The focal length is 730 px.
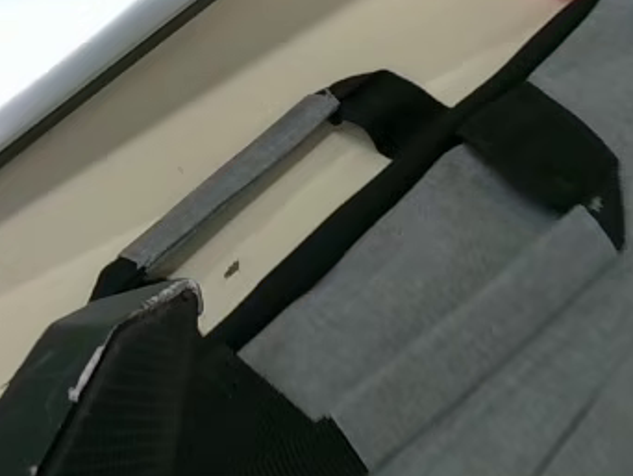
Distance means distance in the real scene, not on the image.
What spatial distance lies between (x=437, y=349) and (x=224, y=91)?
0.465ft

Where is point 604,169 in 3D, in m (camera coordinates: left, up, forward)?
(-0.089, 0.021, 0.220)

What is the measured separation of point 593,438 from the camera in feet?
0.59

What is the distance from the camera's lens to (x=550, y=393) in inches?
7.26

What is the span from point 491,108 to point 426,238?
58 mm

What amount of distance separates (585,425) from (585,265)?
4.5 cm

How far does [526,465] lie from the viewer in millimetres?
177

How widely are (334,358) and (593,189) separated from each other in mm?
95

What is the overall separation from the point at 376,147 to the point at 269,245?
0.188 ft

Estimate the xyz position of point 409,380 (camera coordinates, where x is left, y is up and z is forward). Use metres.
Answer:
(-0.024, -0.036, 0.183)

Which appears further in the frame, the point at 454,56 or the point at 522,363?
the point at 454,56

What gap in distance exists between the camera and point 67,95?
9.68 inches

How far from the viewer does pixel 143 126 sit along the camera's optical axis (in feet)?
0.88

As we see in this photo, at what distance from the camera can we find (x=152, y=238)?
245mm

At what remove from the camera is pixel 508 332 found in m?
0.19

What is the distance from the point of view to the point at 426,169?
9.19 inches

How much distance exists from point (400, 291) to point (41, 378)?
13.5 cm

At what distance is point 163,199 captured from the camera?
257 mm

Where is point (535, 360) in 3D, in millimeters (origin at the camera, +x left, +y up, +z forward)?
(-58, -32, 188)

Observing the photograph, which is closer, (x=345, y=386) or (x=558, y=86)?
(x=345, y=386)

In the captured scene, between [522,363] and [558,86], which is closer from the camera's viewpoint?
[522,363]
